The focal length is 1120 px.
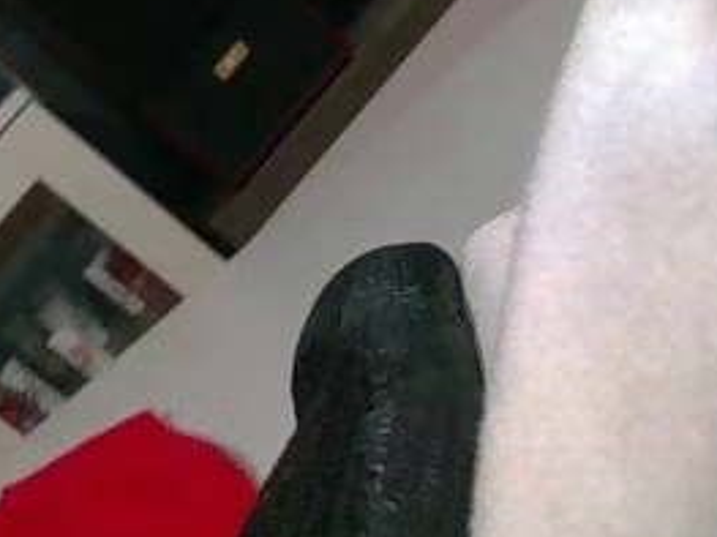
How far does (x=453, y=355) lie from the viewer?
7.5cm

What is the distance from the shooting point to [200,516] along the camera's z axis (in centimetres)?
53.0

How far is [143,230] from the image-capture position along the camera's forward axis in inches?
48.62

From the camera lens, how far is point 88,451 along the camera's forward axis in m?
0.682

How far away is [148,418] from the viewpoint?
68.3 centimetres

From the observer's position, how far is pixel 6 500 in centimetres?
67.9

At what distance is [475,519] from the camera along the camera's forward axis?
0.203ft
